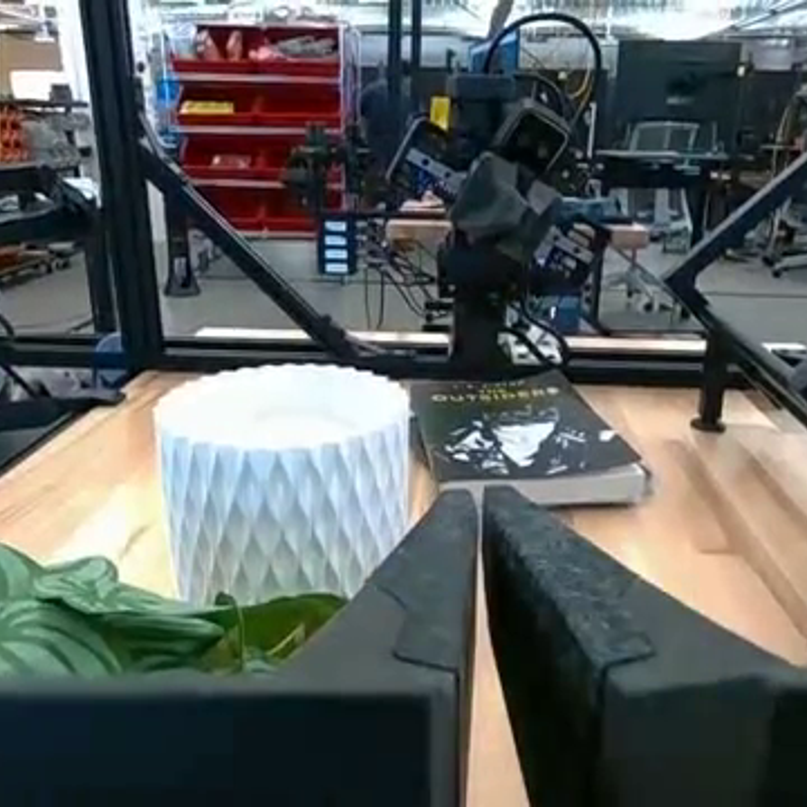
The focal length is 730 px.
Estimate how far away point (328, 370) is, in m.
0.397
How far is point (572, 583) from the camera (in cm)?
7.4
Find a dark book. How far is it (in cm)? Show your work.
Pixel: (514, 433)
Endpoints: (423, 444), (618, 436)
Size in pixels = sqrt((618 - 423)^2 + (444 - 436)^2) = 195 px
Real size ≈ 14.8 cm
Distance = focal length * real size / size in pixels = 730 * 14.8 / 195 = 55.4 cm
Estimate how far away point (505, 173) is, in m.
0.549
